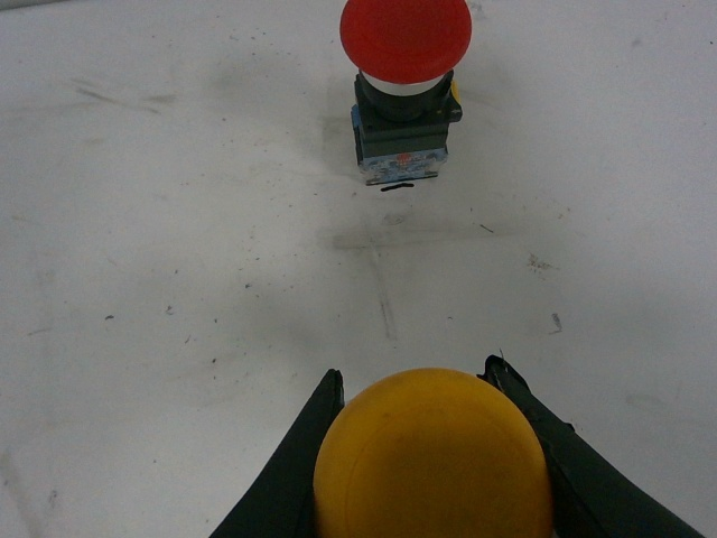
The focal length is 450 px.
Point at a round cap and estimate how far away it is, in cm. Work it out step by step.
Position in the image: (404, 42)
Edges: (342, 42), (468, 42)
Apparent span = 468 − 342 = 126 px
Physical span ≈ 3.6 cm
Distance = focal length × physical span / apparent span = 450 × 3.6 / 126 = 12.9 cm
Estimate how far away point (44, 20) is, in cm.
22.8
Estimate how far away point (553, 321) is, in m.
0.179
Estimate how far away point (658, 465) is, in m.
0.164
